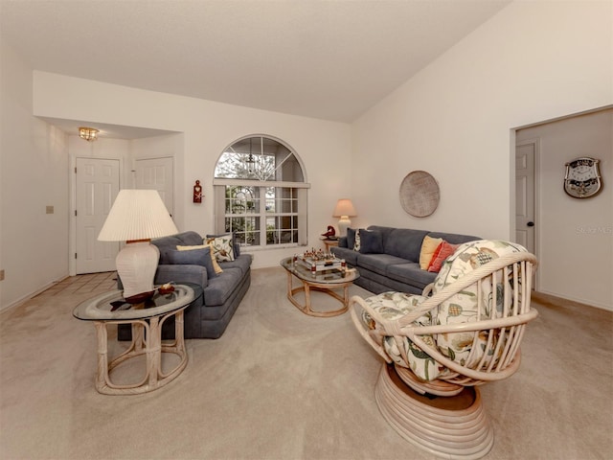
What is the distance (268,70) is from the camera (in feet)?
11.4

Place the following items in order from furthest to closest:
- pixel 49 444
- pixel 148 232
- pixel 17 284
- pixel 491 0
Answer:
pixel 17 284 > pixel 491 0 > pixel 148 232 > pixel 49 444

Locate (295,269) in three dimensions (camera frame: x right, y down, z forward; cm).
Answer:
(-13, 48, 296)

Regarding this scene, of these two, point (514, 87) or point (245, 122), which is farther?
point (245, 122)

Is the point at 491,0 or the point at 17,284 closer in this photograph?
the point at 491,0

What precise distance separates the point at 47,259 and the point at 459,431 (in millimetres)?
5216

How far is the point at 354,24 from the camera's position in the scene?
8.68 feet

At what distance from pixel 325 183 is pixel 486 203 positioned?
3019 millimetres

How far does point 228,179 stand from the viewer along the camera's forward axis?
4.46m

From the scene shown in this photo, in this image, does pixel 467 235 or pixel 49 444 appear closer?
pixel 49 444

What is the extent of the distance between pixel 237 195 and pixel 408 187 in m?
3.06

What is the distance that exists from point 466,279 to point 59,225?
218 inches

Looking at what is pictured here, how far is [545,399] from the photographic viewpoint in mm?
1456

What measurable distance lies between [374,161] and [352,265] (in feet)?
7.09

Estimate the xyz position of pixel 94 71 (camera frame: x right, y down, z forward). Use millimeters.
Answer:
(-2920, -2182, 3402)

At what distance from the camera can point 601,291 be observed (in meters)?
2.77

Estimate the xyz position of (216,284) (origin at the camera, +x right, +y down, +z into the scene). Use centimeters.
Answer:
(-82, 49, 226)

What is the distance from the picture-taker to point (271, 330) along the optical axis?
2.30m

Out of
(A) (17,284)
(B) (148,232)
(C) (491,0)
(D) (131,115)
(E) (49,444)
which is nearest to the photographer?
(E) (49,444)

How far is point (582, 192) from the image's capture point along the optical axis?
9.35ft

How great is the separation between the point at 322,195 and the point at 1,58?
15.3 ft

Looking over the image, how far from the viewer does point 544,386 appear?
5.12 feet

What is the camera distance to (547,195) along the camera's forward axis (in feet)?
10.4
